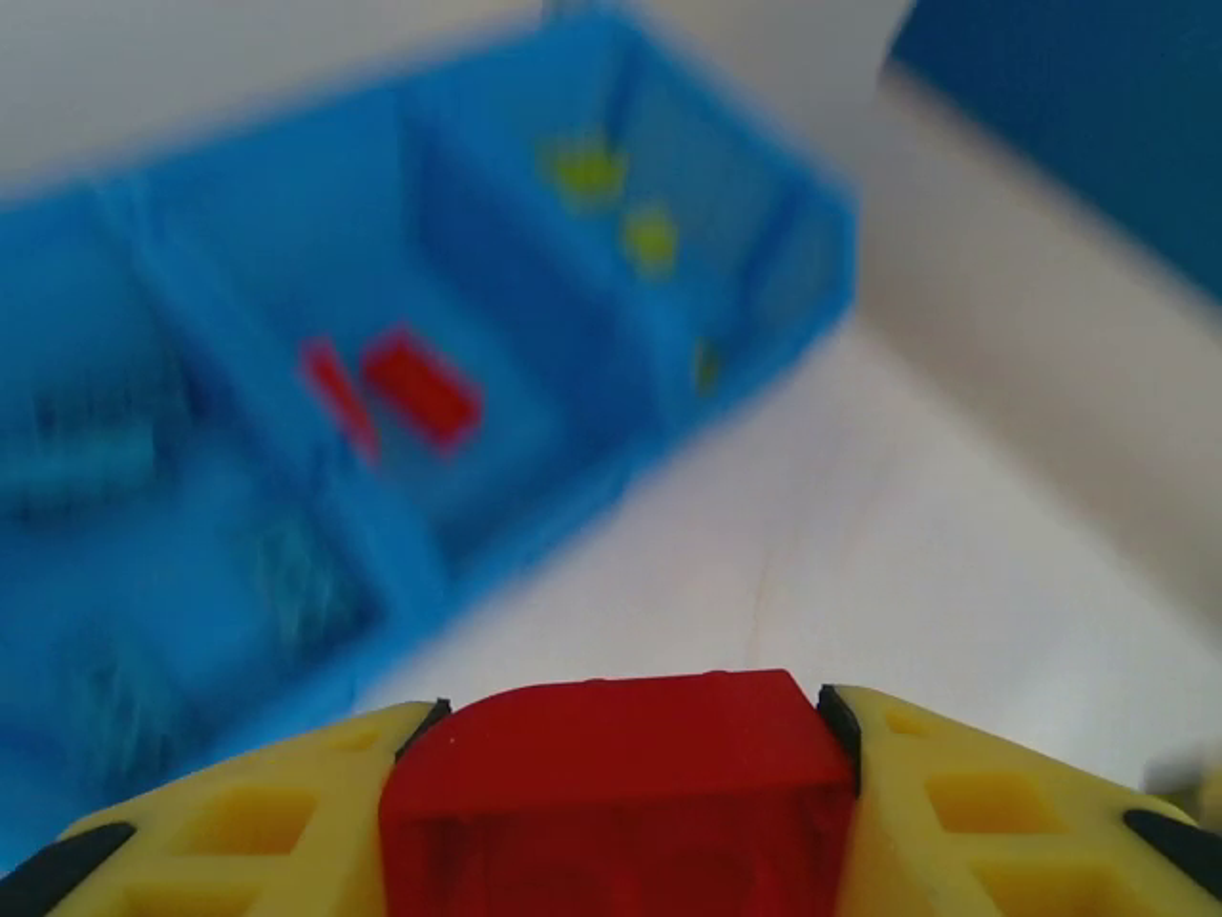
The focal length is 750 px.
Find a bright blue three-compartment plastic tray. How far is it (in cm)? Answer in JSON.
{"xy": [755, 230], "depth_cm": 46.1}
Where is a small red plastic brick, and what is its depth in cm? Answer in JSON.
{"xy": [615, 812], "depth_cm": 6.8}
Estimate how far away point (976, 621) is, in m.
0.431
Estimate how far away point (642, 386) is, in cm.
36.1
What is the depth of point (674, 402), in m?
0.362
